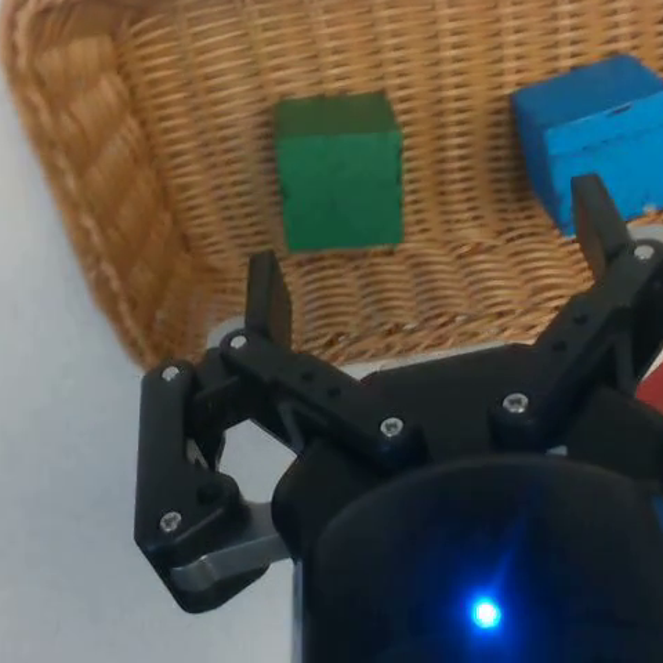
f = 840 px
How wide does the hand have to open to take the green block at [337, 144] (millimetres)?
Approx. 48 millimeters.
